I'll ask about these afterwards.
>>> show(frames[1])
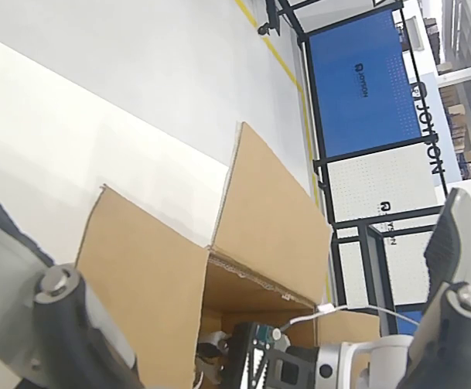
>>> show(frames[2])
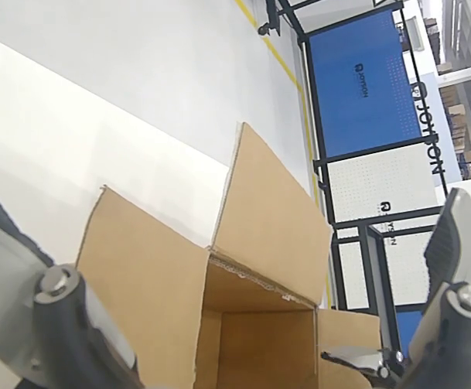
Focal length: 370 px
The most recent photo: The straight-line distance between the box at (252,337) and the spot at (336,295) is 9.3 ft.
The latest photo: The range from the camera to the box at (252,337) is 1.7 ft.
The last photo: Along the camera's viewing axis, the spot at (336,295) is 10.3 ft out.
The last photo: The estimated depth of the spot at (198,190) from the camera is 1.9 ft.
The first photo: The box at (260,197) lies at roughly 1.2 ft from the camera.
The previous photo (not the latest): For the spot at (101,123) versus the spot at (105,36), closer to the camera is the spot at (101,123).
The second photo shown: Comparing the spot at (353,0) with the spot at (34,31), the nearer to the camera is the spot at (34,31).
